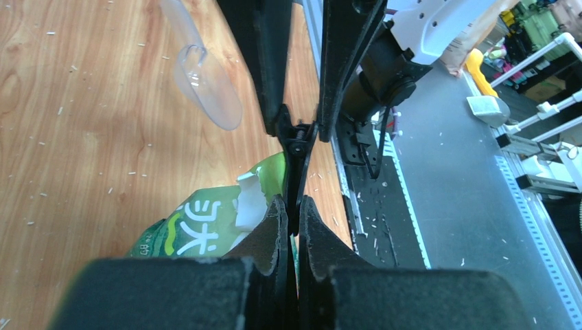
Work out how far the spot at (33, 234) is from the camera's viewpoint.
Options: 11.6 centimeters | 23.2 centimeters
23.2 centimeters
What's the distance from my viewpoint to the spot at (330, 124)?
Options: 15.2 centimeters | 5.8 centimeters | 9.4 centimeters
15.2 centimeters
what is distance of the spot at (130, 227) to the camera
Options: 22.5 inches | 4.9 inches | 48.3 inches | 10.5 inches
10.5 inches
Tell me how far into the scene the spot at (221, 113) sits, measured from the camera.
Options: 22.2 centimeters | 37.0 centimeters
37.0 centimeters
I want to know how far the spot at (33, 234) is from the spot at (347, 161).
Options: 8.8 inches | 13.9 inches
13.9 inches
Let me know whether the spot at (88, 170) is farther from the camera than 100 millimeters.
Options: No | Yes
Yes
